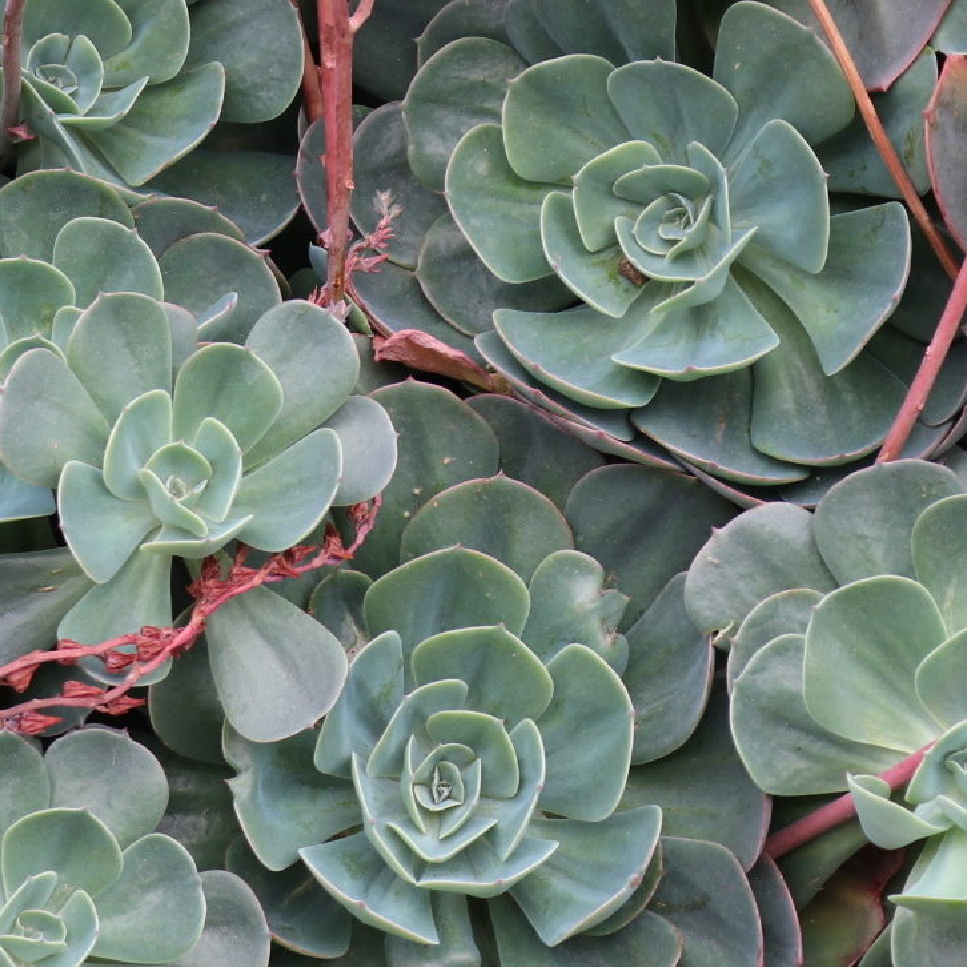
The z-distance from the camera to the thick fleshy leaf near (874, 661) is 71.4 cm.
Measured from the camera, the spot at (440, 484) is 76.4 cm away.
Measured in 3D, the distance from the thick fleshy leaf near (874, 661) to the spot at (622, 109) is 19.6 cm.
Relative to the camera, the spot at (913, 209) sits at a depth of 77.8 cm.
The camera's distance to the spot at (609, 40) comes out to 81.6 cm.
The distance between the lens and the spot at (622, 109) is 79.8 cm.
The straight-line distance between the spot at (913, 209) and the spot at (609, 40) is 11.5 cm.
